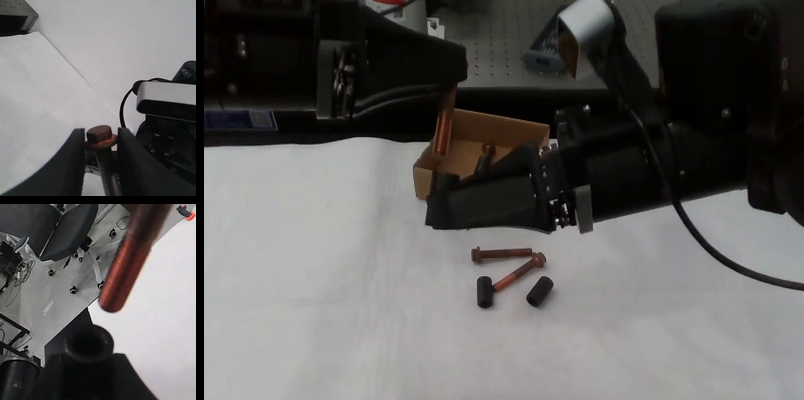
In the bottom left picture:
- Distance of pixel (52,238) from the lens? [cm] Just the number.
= 239.0
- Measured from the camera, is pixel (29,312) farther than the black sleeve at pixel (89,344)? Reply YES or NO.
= YES
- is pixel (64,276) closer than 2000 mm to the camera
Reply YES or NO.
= NO
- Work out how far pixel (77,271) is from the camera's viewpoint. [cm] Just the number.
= 268.2
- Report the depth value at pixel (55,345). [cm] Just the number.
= 71.9
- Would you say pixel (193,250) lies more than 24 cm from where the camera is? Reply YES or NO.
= YES
